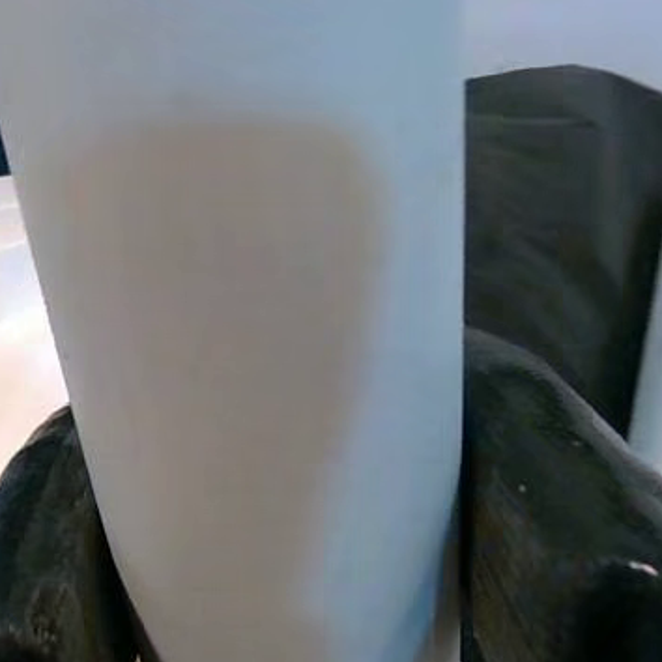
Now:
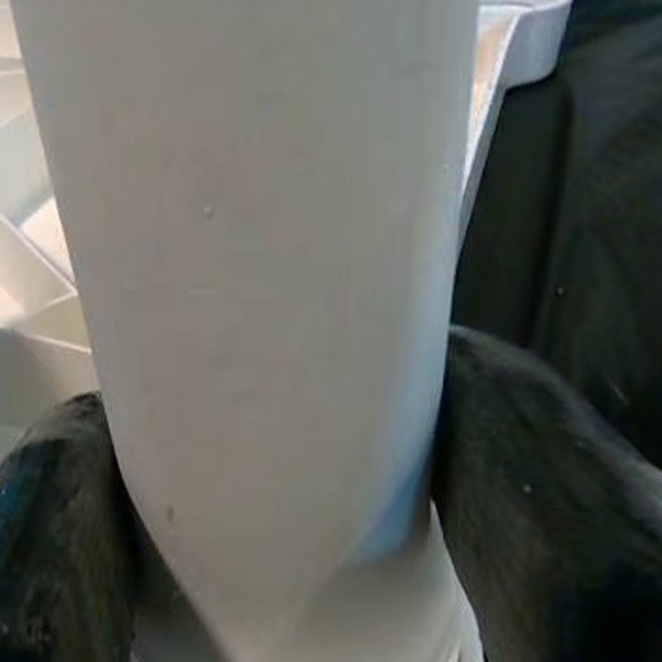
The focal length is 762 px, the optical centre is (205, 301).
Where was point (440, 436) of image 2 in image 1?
on the gripper
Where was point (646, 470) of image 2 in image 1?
on the gripper
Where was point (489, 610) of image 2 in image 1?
on the gripper
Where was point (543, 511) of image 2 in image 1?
on the gripper
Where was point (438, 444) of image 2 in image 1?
on the gripper
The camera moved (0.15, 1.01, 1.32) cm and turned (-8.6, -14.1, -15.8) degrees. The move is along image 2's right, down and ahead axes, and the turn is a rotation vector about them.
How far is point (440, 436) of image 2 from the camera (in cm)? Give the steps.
In image 1: it moves with the camera, so can't triangulate
Estimated depth ≈ 7.7 cm
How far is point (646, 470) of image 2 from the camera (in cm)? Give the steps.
In image 1: it moves with the camera, so can't triangulate
Estimated depth ≈ 6.4 cm
